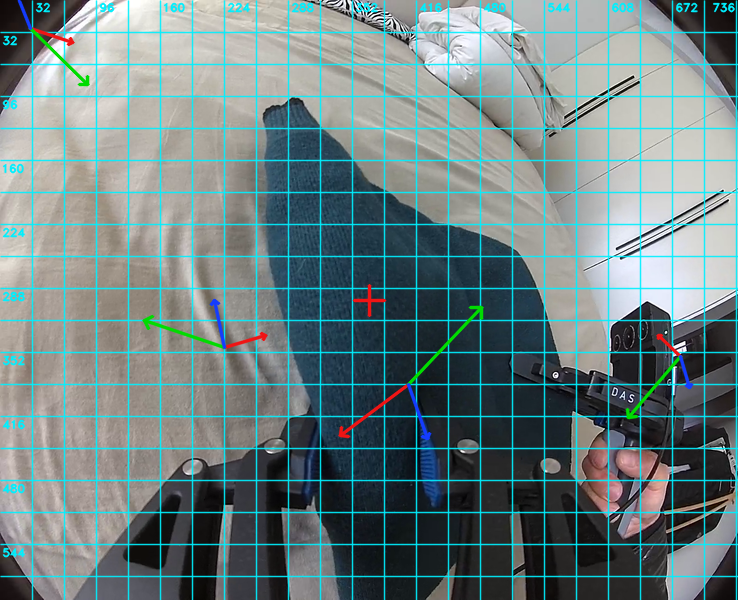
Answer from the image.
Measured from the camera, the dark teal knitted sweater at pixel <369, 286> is 0.102 m away.
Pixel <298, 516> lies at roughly 0.104 m from the camera.
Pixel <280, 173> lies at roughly 0.115 m from the camera.
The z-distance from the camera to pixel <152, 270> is 0.104 m.
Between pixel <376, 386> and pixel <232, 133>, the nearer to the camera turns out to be pixel <376, 386>.
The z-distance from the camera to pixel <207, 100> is 0.147 m.
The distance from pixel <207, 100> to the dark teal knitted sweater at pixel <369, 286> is 0.209 m.
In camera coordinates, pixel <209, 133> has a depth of 0.141 m.
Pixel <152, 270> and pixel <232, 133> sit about 0.117 m from each other.
